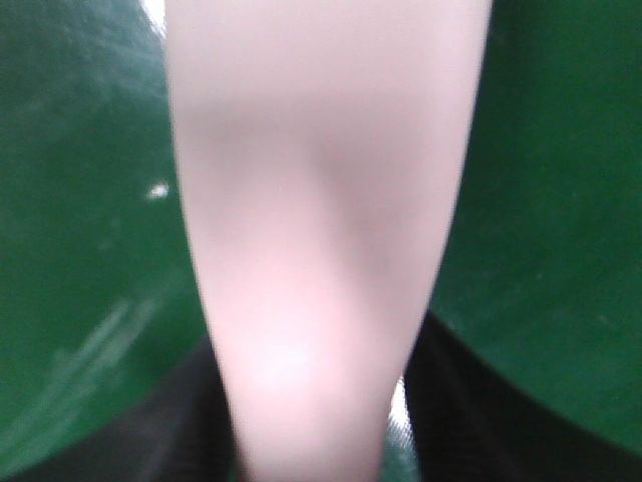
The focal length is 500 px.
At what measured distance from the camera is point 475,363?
0.295 feet

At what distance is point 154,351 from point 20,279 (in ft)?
0.136

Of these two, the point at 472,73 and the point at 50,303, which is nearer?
the point at 472,73

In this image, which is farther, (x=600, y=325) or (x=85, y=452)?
(x=600, y=325)

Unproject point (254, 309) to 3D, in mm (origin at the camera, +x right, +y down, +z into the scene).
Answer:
(-11, 14, 80)

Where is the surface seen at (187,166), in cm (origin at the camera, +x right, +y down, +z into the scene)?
(-2.2, -1.0, 8.1)

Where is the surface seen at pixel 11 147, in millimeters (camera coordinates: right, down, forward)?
(-77, -19, 124)

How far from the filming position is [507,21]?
0.371ft

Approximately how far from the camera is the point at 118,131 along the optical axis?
0.122 metres

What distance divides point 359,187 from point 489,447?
3.9cm

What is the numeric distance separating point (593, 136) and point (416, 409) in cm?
8.5

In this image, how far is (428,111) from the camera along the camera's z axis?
0.075 metres

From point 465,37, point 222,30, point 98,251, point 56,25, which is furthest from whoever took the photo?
point 98,251

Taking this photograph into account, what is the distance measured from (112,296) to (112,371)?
0.083 feet

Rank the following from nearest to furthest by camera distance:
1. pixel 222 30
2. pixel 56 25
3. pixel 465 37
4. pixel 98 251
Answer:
pixel 222 30 → pixel 465 37 → pixel 56 25 → pixel 98 251

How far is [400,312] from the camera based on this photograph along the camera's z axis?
0.272 ft

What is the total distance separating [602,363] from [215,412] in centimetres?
12.0

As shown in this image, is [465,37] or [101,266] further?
[101,266]

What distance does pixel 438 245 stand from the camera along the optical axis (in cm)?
8.9

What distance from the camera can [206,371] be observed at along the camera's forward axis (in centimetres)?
8.8

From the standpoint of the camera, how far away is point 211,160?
0.074 metres

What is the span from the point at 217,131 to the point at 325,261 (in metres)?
0.025

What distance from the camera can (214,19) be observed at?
0.218 ft
